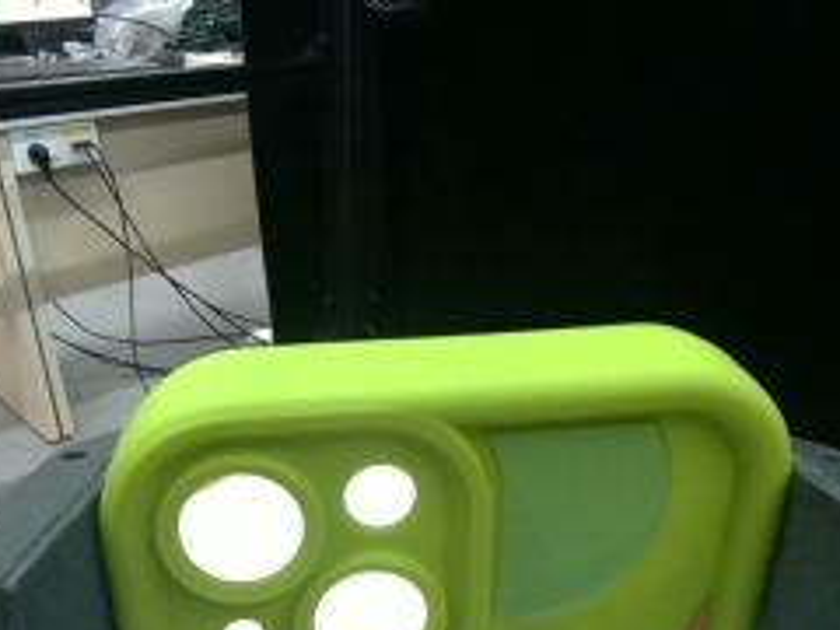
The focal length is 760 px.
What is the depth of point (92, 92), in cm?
104.7
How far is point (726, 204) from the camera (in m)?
1.001
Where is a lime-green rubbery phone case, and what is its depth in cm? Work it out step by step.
Location: (435, 530)
Edge pixels: (113, 582), (761, 582)
Apparent size = 761 - 113 = 648 px
Actual size ~ 7.4 cm
Depth = focal length * actual size / apparent size = 760 * 7.4 / 648 = 8.7 cm
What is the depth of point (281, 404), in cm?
7.6
